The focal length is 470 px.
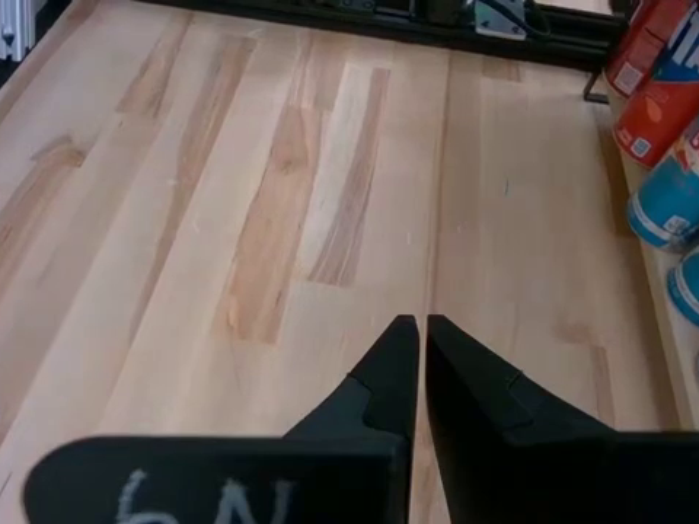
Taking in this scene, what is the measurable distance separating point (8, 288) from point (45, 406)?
90mm

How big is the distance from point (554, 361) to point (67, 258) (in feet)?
1.106

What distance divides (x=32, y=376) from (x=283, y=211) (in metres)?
0.188

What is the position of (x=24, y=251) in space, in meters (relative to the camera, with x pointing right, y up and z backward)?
(-0.221, 0.008, -0.336)

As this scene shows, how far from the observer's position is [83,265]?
0.332m

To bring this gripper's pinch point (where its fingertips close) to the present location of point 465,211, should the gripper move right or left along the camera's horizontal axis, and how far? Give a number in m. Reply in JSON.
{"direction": "right", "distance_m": 0.074}

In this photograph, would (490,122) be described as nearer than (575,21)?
Yes

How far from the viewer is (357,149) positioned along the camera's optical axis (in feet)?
1.307

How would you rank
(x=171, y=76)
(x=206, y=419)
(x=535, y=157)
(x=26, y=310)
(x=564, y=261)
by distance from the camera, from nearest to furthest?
(x=206, y=419) < (x=26, y=310) < (x=564, y=261) < (x=535, y=157) < (x=171, y=76)

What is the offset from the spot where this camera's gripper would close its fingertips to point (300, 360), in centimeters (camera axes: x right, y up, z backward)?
(-4.8, -4.4, -19.4)

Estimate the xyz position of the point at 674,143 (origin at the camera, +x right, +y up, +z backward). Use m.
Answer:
(0.200, 0.073, -0.275)

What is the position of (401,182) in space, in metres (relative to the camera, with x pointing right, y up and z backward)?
(0.043, 0.064, -0.381)

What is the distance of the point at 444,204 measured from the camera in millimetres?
371

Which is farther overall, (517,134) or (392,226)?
(517,134)

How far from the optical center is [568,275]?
1.119 ft

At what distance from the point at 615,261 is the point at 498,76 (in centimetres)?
21.9

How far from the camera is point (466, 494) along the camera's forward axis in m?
0.072

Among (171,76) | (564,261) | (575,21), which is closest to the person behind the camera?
(564,261)

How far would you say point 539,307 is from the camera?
12.86 inches

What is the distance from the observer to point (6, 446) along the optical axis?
0.894 ft

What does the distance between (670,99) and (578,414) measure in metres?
0.319

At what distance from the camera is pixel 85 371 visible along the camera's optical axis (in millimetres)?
295

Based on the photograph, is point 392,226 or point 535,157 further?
point 535,157

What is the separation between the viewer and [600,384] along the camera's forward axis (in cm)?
29.9

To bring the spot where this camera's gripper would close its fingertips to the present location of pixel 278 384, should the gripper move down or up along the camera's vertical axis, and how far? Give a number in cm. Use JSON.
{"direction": "down", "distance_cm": 5.7}

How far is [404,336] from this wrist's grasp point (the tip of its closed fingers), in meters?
0.020

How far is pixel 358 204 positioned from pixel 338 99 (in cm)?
11.9
